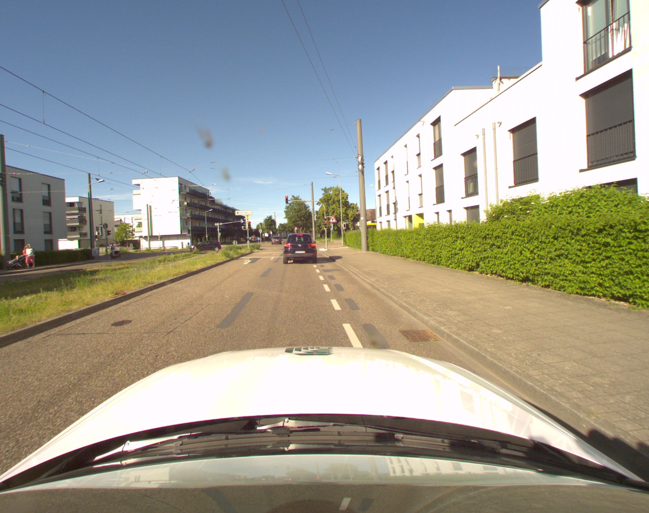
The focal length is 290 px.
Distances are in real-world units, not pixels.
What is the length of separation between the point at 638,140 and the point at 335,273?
364 inches

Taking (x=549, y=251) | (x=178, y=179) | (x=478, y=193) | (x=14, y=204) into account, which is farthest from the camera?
(x=178, y=179)

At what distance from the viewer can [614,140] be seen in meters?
8.71

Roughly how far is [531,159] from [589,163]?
2.37 meters

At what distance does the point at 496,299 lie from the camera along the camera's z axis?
593 cm

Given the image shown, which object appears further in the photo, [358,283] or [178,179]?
[178,179]

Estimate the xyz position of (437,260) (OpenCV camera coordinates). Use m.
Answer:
(4.37, 0.14, 11.79)

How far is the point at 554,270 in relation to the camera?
6.45m

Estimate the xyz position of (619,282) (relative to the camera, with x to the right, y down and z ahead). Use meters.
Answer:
(4.89, 0.41, 5.26)

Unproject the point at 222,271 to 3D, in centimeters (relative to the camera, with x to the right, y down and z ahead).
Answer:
(-448, 64, 1243)

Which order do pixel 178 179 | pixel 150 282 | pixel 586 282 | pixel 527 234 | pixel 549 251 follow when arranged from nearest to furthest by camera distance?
pixel 586 282
pixel 549 251
pixel 527 234
pixel 150 282
pixel 178 179

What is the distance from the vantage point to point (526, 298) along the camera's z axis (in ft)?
19.7

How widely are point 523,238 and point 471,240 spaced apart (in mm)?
2057

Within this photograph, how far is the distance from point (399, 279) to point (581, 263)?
4038 millimetres

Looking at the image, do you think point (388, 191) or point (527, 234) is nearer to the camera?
point (527, 234)

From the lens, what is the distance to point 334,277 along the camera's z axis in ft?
34.1

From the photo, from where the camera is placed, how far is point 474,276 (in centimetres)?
872

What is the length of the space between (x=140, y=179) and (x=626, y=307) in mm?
77635

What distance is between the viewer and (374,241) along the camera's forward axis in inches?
874

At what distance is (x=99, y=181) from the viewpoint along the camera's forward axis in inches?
1185

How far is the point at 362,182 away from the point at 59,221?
3285 centimetres

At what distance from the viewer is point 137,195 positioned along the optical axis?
63747mm

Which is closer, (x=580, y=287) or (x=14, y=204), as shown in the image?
(x=580, y=287)
